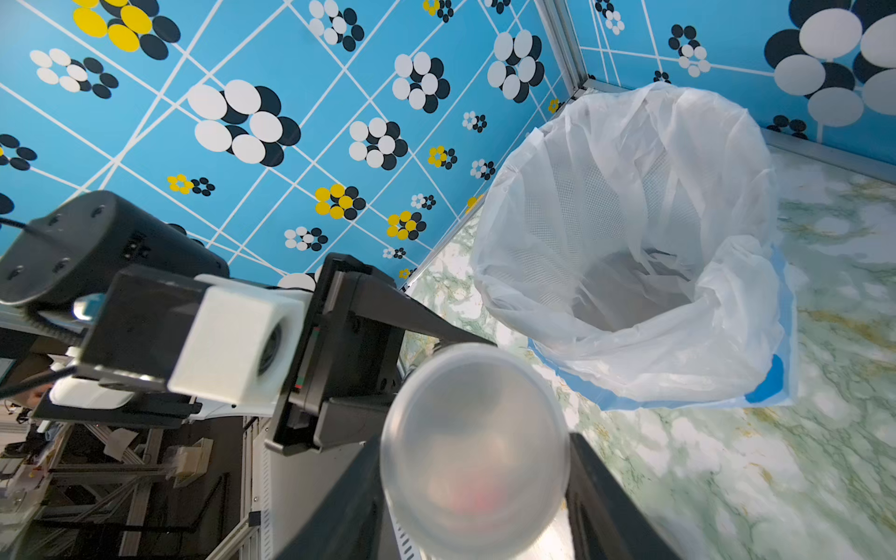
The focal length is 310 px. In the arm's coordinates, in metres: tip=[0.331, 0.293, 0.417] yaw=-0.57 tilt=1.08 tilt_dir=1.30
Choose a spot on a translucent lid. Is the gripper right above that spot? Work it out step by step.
Translucent lid: pixel (474, 450)
Where the gripper would land: (467, 452)
Gap right in the image ~ 0.004 m
Gap up in the image ~ 0.000 m
Image right, in the arm's axes = (cos(yaw), sin(yaw)) = (cos(-0.57), sin(-0.57)) = (0.842, -0.540)
Image up, in the arm's axes = (-sin(yaw), cos(yaw)) = (0.540, 0.842)
Move = gap right * image right + gap up * image up = 0.004 * (0.842, -0.540) + 0.000 * (0.540, 0.842) = (0.003, -0.002) m
Goal = tip + move = (0.331, 0.293) + (0.003, -0.002) = (0.334, 0.291) m
Distance to move = sqrt(0.003**2 + (-0.002)**2) = 0.004 m
Lined up (within 0.02 m)? 0.004 < 0.02, so yes
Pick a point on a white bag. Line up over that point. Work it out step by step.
White bag: pixel (623, 267)
Where the gripper would land: (467, 452)
Gap right in the image ~ 0.060 m
Gap up in the image ~ 0.247 m
Image right, in the arm's axes = (cos(yaw), sin(yaw)) = (cos(-0.57), sin(-0.57)) = (0.842, -0.540)
Image up, in the arm's axes = (-sin(yaw), cos(yaw)) = (0.540, 0.842)
Move = gap right * image right + gap up * image up = 0.060 * (0.842, -0.540) + 0.247 * (0.540, 0.842) = (0.184, 0.176) m
Goal = tip + move = (0.331, 0.293) + (0.184, 0.176) = (0.515, 0.469) m
Distance to move = sqrt(0.184**2 + 0.176**2) = 0.255 m
Already lined up (within 0.02 m)? 0.255 >= 0.02, so no
